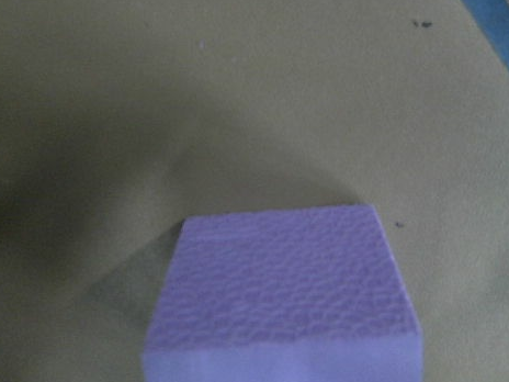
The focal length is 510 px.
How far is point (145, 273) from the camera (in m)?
0.17
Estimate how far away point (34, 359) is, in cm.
18.0
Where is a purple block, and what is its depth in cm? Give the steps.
Pixel: (280, 299)
Edges: (160, 297), (407, 297)
Apparent span = 407 - 160 = 247 px
True span ~ 5.8 cm
Depth = focal length * true span / apparent span = 510 * 5.8 / 247 = 12.0 cm
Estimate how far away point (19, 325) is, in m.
0.17
